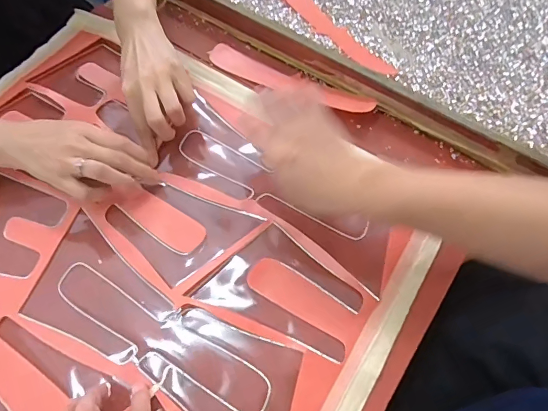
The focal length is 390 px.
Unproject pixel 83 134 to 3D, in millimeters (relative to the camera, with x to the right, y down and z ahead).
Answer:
(-191, -70, 385)

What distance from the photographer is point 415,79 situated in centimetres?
47.3

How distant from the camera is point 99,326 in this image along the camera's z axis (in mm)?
370

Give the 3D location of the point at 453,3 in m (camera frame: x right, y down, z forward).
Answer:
(0.248, -0.280, 0.534)

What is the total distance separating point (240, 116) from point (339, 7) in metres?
0.232

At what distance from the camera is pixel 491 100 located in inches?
18.31

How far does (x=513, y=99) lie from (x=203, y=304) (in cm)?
43.2

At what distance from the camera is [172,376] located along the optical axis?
34.9cm

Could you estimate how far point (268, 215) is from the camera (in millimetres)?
414

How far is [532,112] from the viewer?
453mm

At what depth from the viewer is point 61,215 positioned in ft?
1.396

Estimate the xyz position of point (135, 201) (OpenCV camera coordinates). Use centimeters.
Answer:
(-15.3, -0.5, 42.6)

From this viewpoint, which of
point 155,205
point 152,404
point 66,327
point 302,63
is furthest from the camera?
point 302,63

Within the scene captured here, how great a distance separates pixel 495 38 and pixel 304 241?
1.243 ft

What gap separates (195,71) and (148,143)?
0.129 metres

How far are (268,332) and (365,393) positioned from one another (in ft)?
0.328

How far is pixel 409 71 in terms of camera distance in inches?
18.90

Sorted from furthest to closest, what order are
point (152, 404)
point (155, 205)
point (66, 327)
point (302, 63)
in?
point (302, 63), point (155, 205), point (66, 327), point (152, 404)

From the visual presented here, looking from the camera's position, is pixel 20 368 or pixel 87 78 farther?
pixel 87 78

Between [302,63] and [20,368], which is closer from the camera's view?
[20,368]

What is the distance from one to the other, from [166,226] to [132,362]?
13.7 centimetres

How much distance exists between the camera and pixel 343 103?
0.471m
